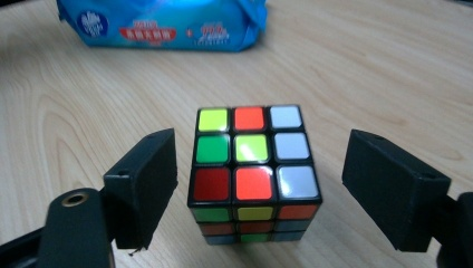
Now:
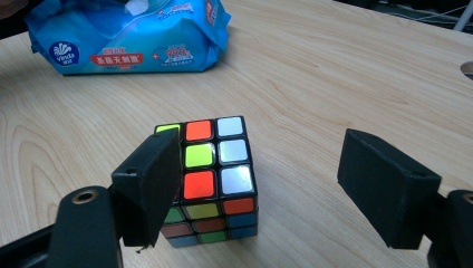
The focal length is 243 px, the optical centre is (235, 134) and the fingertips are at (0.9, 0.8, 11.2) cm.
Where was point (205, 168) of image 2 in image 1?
[260, 164]
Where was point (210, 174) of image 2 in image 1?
[266, 172]
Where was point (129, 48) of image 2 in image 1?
[162, 22]
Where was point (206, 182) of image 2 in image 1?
[262, 182]
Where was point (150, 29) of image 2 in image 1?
[186, 3]
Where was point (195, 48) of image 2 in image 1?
[233, 27]
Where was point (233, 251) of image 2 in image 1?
[273, 255]
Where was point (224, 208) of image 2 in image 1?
[280, 212]
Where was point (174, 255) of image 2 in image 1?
[208, 252]
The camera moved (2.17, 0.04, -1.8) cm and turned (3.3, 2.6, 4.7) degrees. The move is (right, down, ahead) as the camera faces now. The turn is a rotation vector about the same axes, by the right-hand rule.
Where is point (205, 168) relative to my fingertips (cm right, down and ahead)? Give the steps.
Same point in image 1: (260, 164)
Lens distortion: small
Without the rotation = (260, 164) rotated by (-3.3, -2.6, -4.7) degrees = (252, 176)
Shift in x = 252 − 205 = 47 px
Pixels from centre = 252 − 235 = 17 px
Depth = (focal length × move right − pixels from centre × move ahead) ÷ shift = (243 × 2.17 − 17 × (-1.8)) ÷ 47 = (527.31 − (-30.6)) ÷ 47 = 557.91 ÷ 47 = 11.9 cm
Right of the camera = (x − centre x) × depth ÷ focal length = (205 − 235) × 11.9 ÷ 243 = -1.5 cm
Down from the camera = (y − centre y) × depth ÷ focal length = (168 − 134) × 11.9 ÷ 243 = 1.7 cm
Offset = (right, down, depth) − fingertips = (-1.5, 1.7, 11.9) − (0.9, 0.8, 11.2) = (-2.4, 0.9, 0.7) cm
Between the fingers? maybe
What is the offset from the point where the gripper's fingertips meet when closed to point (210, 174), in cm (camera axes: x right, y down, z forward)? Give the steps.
Same point in image 1: (266, 172)
Lens distortion: small
Without the rotation = (266, 172) rotated by (-3.3, -2.6, -4.7) degrees = (259, 184)
Shift in x = 259 − 210 = 49 px
Pixels from centre = 259 − 235 = 24 px
Depth = (focal length × move right − pixels from centre × move ahead) ÷ shift = (243 × 2.17 − 24 × (-1.8)) ÷ 49 = (527.31 − (-43.2)) ÷ 49 = 570.51 ÷ 49 = 11.6 cm
Right of the camera = (x − centre x) × depth ÷ focal length = (210 − 235) × 11.6 ÷ 243 = -1.2 cm
Down from the camera = (y − centre y) × depth ÷ focal length = (174 − 134) × 11.6 ÷ 243 = 1.9 cm
Offset = (right, down, depth) − fingertips = (-1.2, 1.9, 11.6) − (0.9, 0.8, 11.2) = (-2.1, 1.1, 0.4) cm
Between the fingers? maybe
